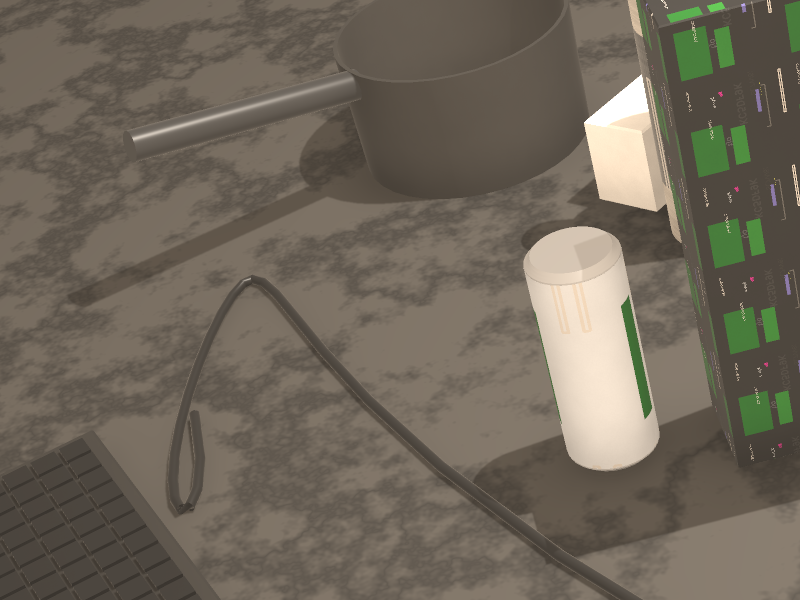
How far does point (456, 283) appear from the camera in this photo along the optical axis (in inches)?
53.67

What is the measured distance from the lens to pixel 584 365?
112.0 cm

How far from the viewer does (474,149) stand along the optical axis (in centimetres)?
143.1

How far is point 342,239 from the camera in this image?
144.4 cm

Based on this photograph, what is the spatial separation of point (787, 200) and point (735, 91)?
0.231 ft

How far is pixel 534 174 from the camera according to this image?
1453 mm

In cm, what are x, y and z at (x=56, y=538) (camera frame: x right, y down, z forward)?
(-19.8, 13.8, 120.3)

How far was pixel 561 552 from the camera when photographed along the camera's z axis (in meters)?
1.11

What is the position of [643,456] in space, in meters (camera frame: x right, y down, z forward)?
(0.135, 0.087, 1.159)

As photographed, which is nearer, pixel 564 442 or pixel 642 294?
pixel 564 442

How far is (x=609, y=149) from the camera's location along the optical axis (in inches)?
54.08

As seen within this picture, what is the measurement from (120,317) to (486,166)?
0.27 meters

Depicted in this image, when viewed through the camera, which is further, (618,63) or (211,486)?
(618,63)

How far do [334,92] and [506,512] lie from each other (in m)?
0.40

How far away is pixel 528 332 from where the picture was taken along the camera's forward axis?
51.05 inches

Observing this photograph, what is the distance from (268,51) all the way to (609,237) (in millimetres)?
677

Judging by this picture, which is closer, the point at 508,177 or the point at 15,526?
the point at 15,526

